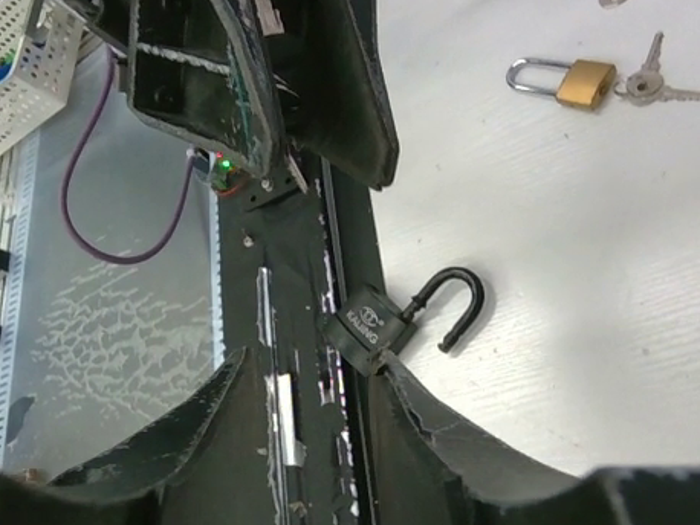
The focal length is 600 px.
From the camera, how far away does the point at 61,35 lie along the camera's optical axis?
83.1 cm

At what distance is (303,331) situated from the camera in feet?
1.528

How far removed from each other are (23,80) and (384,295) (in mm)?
613

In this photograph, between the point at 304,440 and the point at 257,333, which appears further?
the point at 257,333

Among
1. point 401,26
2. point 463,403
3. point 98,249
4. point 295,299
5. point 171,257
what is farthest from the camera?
point 98,249

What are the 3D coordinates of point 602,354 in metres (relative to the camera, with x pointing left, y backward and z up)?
(-0.144, -0.343, -0.053)

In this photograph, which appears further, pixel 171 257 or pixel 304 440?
pixel 171 257

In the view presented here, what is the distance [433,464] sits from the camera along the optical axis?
0.256ft

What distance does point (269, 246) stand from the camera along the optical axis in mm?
513

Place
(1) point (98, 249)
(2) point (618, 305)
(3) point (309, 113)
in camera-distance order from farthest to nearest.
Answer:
1. (1) point (98, 249)
2. (2) point (618, 305)
3. (3) point (309, 113)

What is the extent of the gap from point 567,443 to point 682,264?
0.118 m

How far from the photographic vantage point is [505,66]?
1.458 ft

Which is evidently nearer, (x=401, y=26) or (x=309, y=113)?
(x=309, y=113)

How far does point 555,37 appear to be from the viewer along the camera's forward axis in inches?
16.87

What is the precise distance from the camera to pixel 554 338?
1.186 ft

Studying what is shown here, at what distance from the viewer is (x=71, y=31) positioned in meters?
0.851

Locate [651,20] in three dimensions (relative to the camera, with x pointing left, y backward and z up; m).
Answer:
(-0.191, -0.394, 0.153)

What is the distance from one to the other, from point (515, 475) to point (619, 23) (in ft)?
1.356

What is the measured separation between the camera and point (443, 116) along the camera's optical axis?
1.511ft

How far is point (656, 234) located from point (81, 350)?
548 millimetres

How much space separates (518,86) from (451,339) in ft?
0.612

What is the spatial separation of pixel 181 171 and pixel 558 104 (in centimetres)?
38.3

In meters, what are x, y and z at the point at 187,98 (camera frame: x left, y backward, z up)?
(0.054, -0.198, 0.054)
